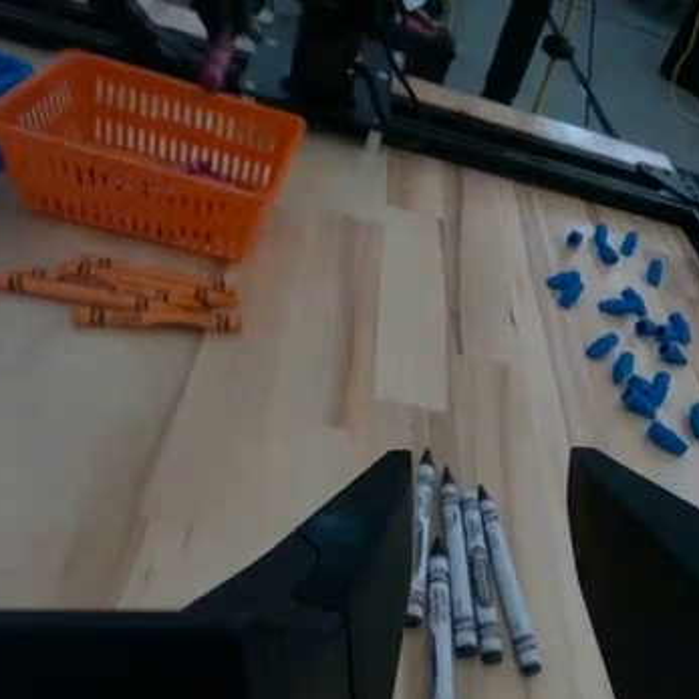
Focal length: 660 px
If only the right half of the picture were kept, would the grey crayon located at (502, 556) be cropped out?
no

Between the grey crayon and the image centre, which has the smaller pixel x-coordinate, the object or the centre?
the centre

